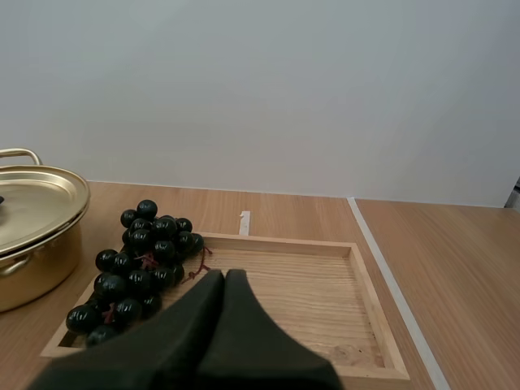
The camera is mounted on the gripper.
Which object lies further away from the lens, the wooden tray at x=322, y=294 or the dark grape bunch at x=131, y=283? The wooden tray
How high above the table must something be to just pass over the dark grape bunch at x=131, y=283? 0.063 m
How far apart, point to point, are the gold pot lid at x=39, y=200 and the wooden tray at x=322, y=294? 0.293 m
